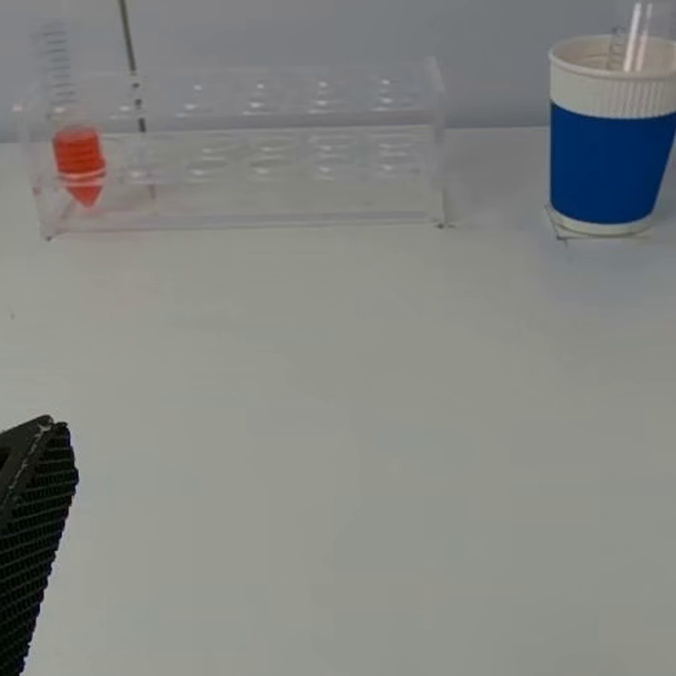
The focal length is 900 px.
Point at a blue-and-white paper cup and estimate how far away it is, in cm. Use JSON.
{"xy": [613, 106], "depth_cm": 45.0}
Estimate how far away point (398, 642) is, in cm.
27.7
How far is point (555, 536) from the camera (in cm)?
31.2
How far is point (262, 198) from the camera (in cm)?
53.4
